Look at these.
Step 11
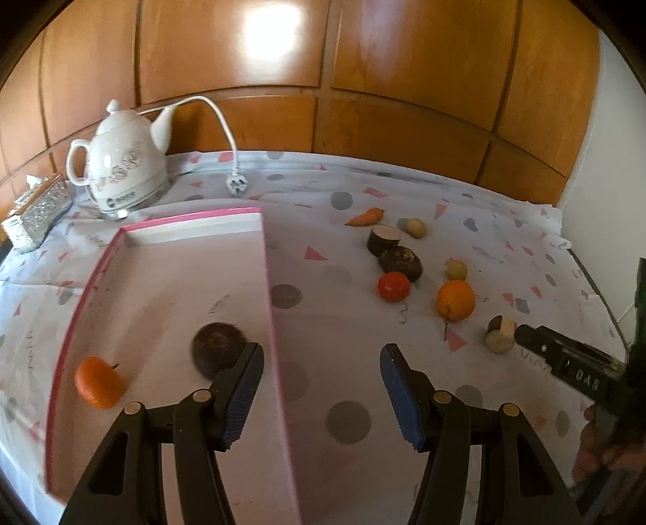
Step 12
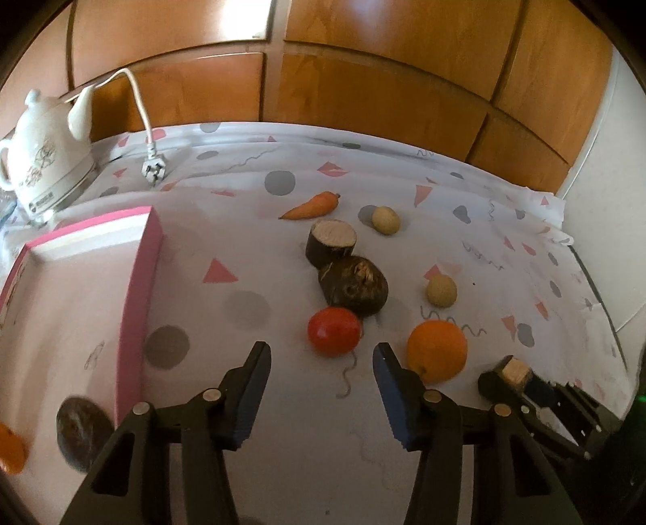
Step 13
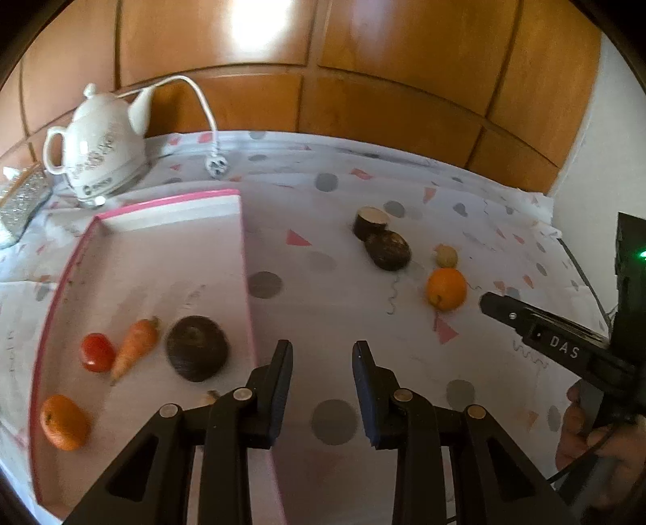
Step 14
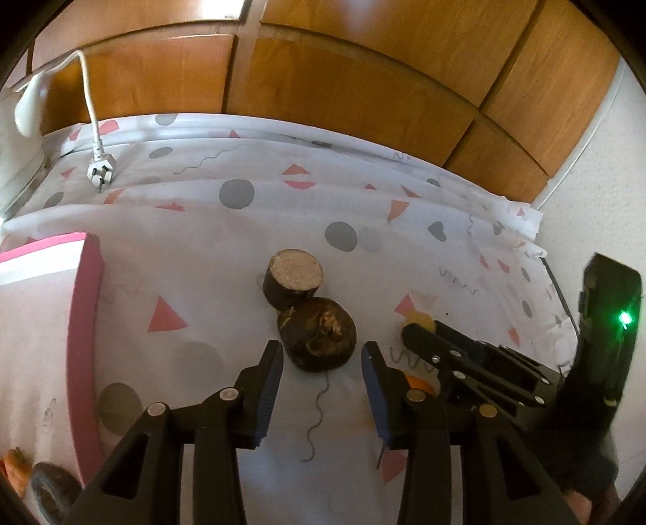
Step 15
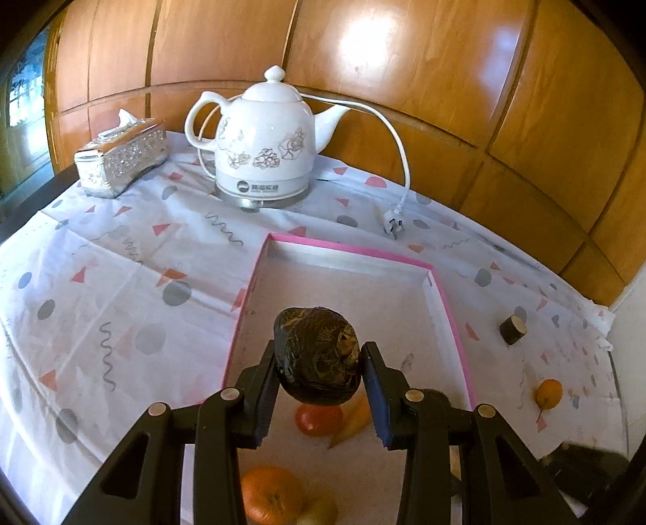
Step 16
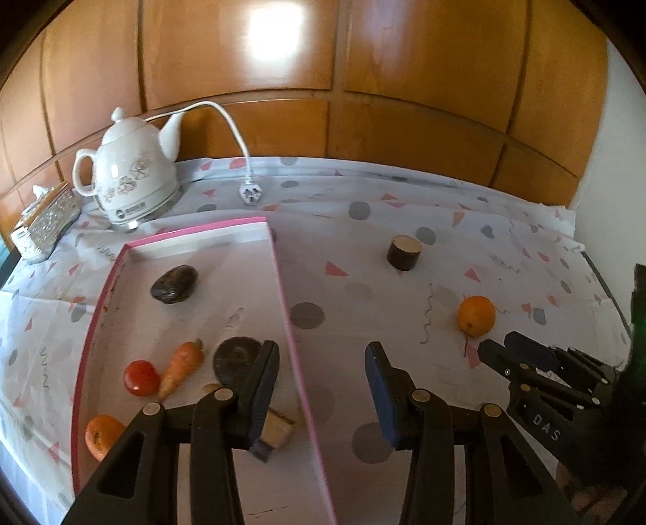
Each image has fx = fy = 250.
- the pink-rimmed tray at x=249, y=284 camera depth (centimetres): 23
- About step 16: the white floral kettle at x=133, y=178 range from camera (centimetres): 25
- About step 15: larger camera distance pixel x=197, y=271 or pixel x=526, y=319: pixel x=526, y=319
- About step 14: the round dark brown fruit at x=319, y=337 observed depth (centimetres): 13
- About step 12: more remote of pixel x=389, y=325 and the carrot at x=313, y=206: carrot at x=313, y=206
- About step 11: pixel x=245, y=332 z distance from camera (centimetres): 18
